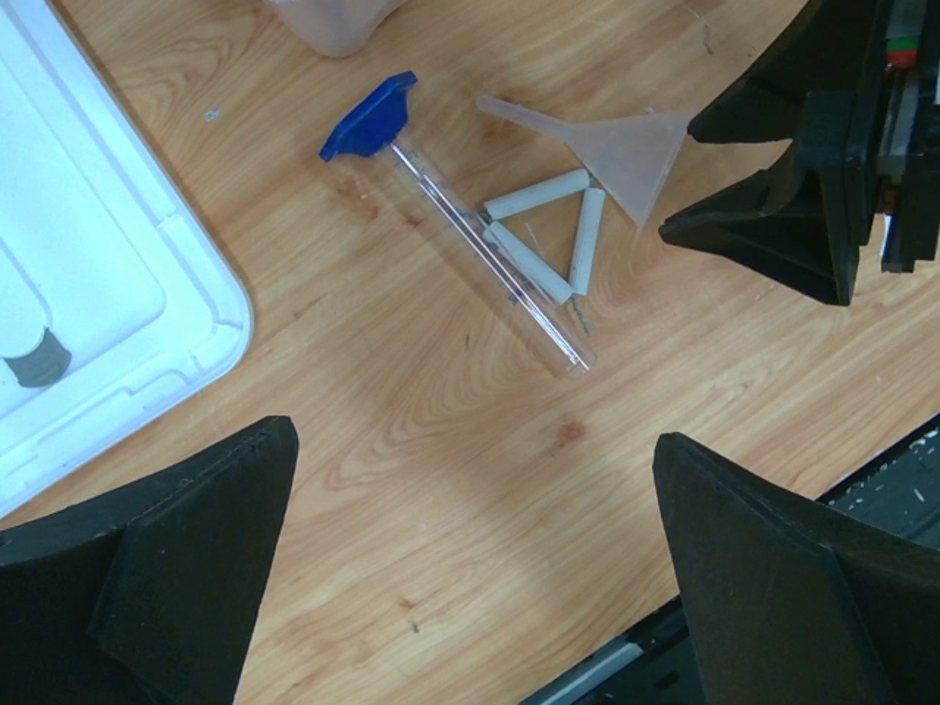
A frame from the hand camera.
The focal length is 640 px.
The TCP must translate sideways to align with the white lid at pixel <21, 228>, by 22.8 centimeters left.
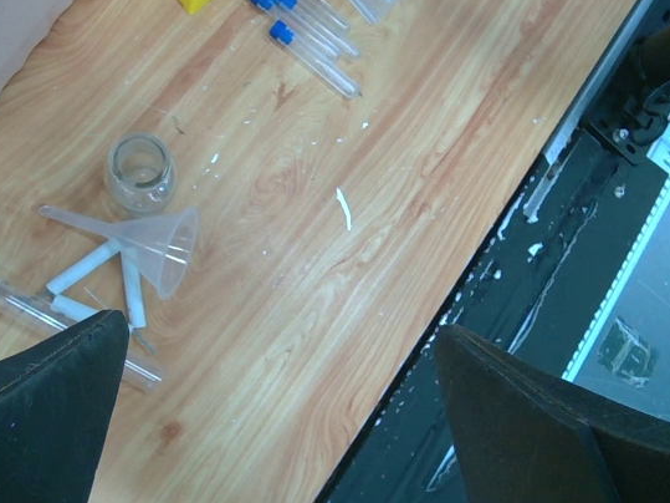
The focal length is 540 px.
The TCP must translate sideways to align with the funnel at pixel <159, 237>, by 8.0 centimeters left.
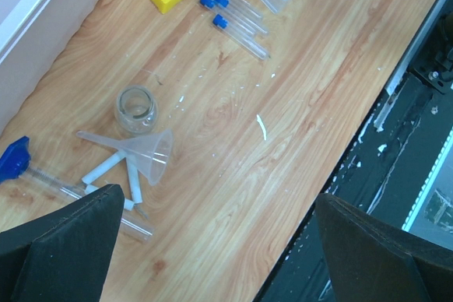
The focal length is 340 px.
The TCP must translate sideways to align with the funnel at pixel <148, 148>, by 8.0 centimeters left.
